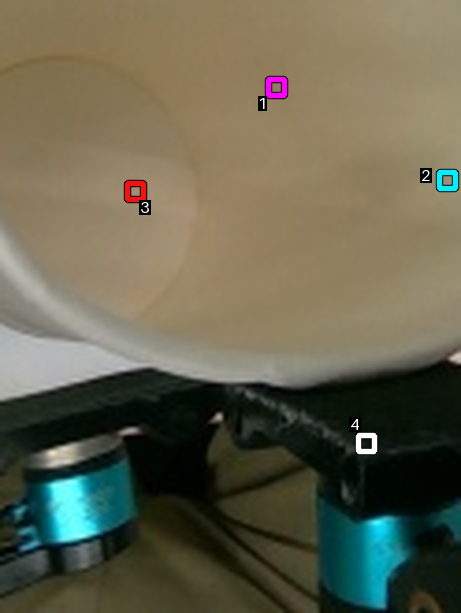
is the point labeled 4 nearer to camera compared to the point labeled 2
yes

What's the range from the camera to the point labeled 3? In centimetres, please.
roughly 15.3 cm

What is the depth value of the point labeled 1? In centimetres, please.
roughly 13.3 cm

